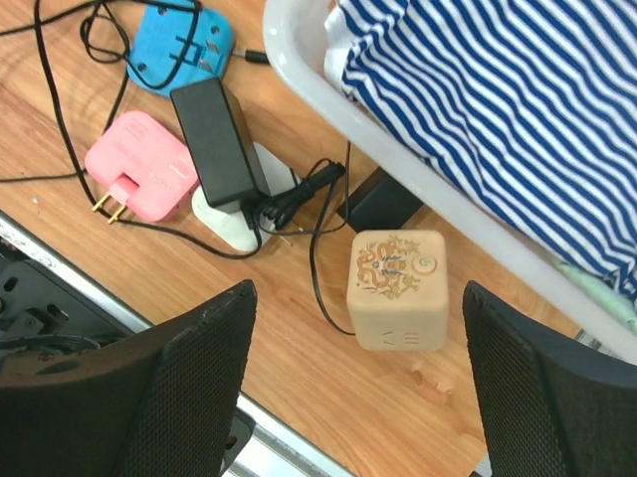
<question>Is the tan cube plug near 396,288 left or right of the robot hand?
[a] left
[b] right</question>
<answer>[b] right</answer>
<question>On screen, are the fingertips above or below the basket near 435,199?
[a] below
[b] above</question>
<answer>[a] below</answer>
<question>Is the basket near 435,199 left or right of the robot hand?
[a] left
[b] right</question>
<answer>[b] right</answer>
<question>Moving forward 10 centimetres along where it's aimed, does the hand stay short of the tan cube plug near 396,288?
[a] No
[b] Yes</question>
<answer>[a] No</answer>
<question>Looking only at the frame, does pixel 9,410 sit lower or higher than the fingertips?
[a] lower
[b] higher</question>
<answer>[a] lower</answer>
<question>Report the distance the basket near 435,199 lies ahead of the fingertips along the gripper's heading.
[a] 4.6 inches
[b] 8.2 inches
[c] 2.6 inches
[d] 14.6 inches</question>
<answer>[c] 2.6 inches</answer>
